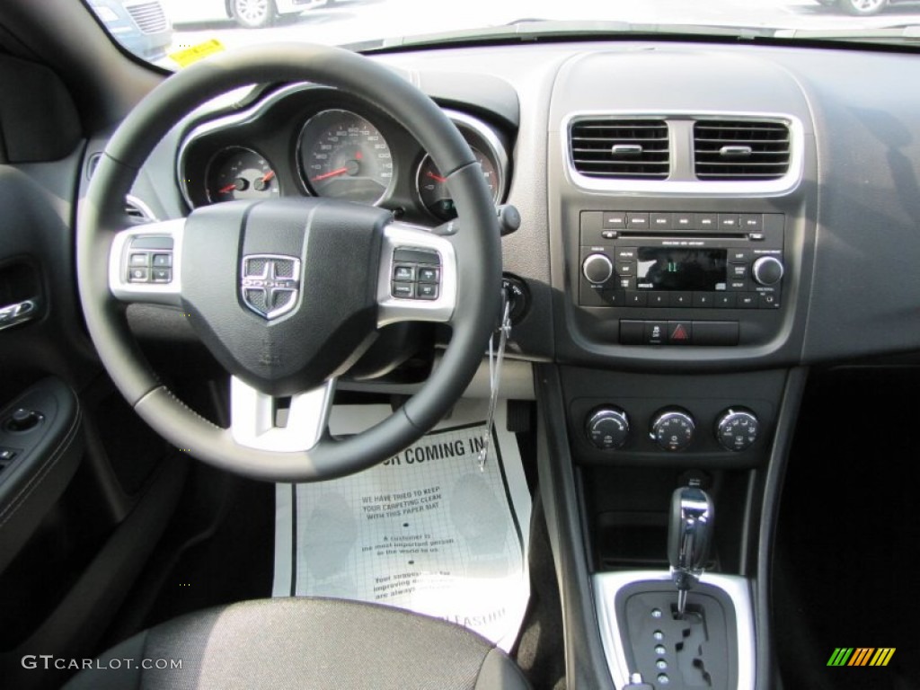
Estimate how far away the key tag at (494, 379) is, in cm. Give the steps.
Opposite edges: (508, 292), (478, 457)
Actual span ≈ 25.8 cm
Apparent span = sqrt((508 - 478)^2 + (457 - 292)^2) = 168 px
Focal length ≈ 790 px
Depth = focal length * actual span / apparent span = 790 * 25.8 / 168 = 121.3 cm
